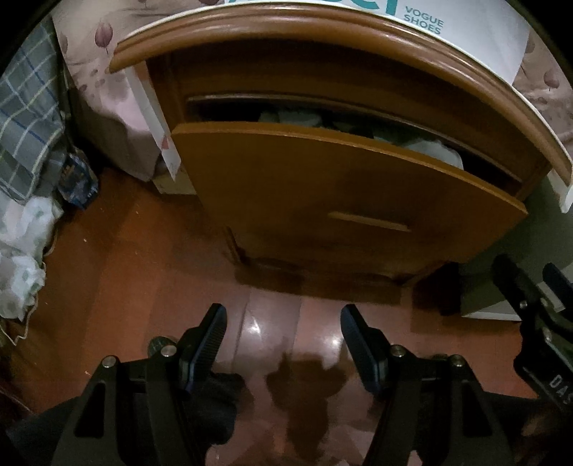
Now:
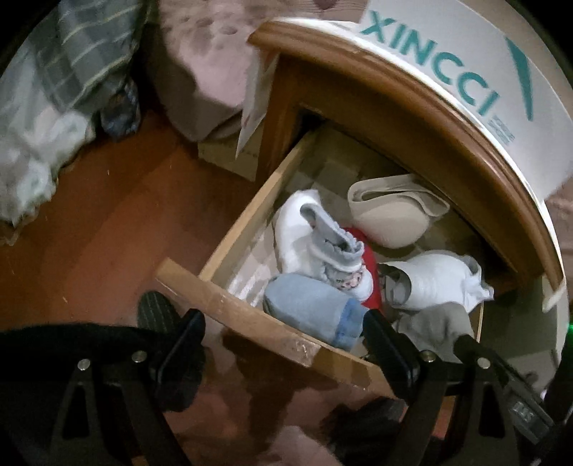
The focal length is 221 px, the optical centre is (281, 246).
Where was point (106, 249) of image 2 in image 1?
[105, 312]
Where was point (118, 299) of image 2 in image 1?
[131, 356]
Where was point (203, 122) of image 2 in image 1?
[147, 159]
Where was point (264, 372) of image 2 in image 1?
[294, 380]
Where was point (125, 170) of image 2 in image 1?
[99, 232]
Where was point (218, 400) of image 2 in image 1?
[259, 423]
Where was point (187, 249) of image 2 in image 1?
[177, 285]
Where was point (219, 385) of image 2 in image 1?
[254, 407]
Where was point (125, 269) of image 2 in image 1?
[128, 325]
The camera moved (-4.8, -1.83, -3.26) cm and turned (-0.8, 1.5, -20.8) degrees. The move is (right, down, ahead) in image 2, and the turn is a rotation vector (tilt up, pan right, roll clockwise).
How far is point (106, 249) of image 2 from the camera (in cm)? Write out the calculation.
Same point in image 1: (105, 312)
Lens distortion: too large to triangulate
Depth by eye ≈ 46.3 cm
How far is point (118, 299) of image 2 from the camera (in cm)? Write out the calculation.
Same point in image 1: (131, 356)
Lens distortion: too large to triangulate
Depth by eye ≈ 42.6 cm
